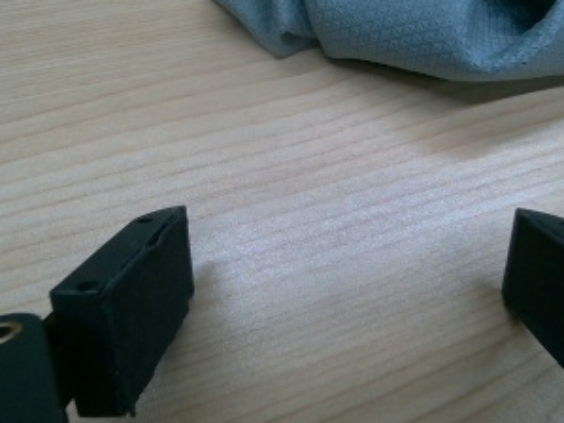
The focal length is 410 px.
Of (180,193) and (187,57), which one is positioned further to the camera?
(187,57)

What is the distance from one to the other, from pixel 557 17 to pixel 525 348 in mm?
85

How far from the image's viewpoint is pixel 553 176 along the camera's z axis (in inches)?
4.47

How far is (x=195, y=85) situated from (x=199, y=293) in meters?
0.071

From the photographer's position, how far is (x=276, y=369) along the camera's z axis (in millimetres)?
94

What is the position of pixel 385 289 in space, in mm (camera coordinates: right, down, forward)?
(26, 20, 101)

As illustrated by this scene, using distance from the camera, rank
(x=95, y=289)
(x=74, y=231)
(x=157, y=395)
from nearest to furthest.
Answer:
1. (x=95, y=289)
2. (x=157, y=395)
3. (x=74, y=231)

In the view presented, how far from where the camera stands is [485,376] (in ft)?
0.295

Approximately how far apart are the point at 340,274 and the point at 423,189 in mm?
35

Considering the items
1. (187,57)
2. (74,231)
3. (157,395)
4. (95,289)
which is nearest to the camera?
(95,289)

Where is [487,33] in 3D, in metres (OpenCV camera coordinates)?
(0.068, -0.059, 0.130)

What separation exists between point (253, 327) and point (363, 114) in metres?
0.073

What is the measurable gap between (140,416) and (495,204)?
10.3 centimetres

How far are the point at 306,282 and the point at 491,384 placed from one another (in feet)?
0.158

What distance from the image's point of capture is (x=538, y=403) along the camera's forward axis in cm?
8.7

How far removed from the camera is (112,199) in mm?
118

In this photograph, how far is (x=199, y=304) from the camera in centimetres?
10.2

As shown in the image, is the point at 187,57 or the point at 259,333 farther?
the point at 187,57

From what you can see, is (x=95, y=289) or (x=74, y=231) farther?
(x=74, y=231)

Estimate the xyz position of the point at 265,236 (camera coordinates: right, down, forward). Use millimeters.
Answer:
(-4, 7, 110)

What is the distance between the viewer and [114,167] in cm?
12.3

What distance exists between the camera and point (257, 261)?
0.350 feet

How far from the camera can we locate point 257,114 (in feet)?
0.427
